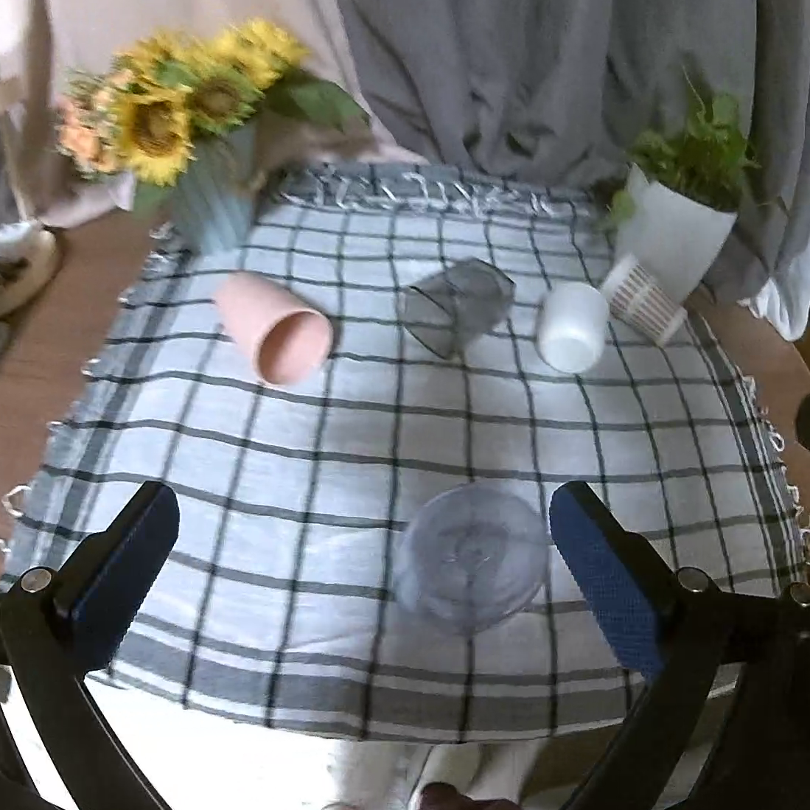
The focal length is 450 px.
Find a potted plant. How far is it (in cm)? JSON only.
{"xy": [170, 119], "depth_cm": 33.2}
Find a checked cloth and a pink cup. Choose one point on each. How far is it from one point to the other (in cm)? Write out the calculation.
Checked cloth: at (268, 618), depth ≈ 25.9 cm
Pink cup: at (285, 339), depth ≈ 41.7 cm
Offset in the image plane ≈ 18.9 cm
Depth offset = 41.7 − 25.9 = 15.8 cm
Distance = √(offset in the image plane² + depth offset²) = √(18.9² + 15.8²) = 24.6 cm
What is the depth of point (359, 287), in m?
0.485
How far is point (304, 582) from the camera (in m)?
0.277
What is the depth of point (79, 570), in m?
0.066
